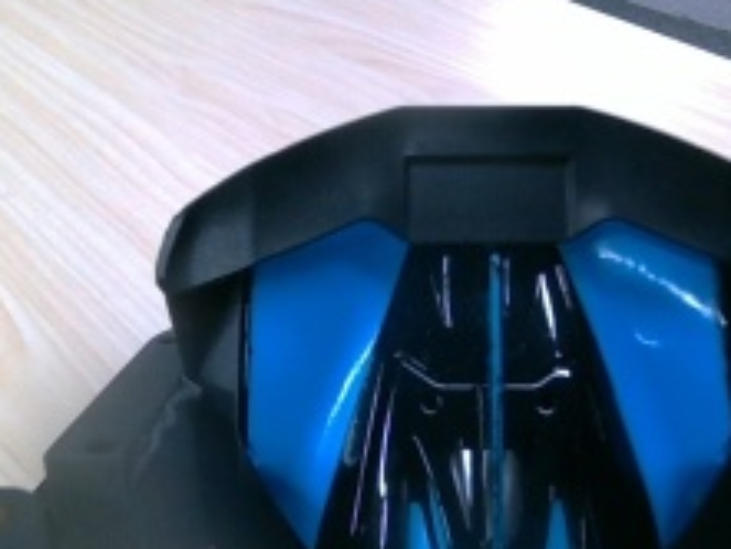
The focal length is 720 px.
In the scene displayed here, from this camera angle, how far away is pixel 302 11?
0.447 meters

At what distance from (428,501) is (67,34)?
464 mm

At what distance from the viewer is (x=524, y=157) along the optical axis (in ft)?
0.245

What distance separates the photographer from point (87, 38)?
0.457m

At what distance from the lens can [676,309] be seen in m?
0.074

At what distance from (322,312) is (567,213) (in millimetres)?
28

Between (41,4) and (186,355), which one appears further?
(41,4)

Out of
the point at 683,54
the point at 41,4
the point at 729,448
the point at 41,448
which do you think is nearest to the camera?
the point at 729,448

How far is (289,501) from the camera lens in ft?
0.251

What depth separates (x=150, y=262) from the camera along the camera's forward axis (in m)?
0.328

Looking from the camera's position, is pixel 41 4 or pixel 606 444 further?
pixel 41 4

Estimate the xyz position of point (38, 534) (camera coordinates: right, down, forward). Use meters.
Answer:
(-0.028, 0.022, 0.061)

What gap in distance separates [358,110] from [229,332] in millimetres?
316

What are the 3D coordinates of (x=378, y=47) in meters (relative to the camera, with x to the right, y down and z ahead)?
(0.008, -0.127, 0.414)

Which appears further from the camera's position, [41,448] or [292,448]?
[41,448]

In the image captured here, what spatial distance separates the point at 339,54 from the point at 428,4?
0.222 ft

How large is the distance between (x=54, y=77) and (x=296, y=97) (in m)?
0.149

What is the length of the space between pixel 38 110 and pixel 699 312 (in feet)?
1.358

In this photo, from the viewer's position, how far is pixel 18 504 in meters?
0.065

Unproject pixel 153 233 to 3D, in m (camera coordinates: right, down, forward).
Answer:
(-0.097, -0.019, 0.340)

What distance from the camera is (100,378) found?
0.291m

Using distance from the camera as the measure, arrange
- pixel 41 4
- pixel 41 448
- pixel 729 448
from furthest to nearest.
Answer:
pixel 41 4, pixel 41 448, pixel 729 448

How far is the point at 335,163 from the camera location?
0.250ft
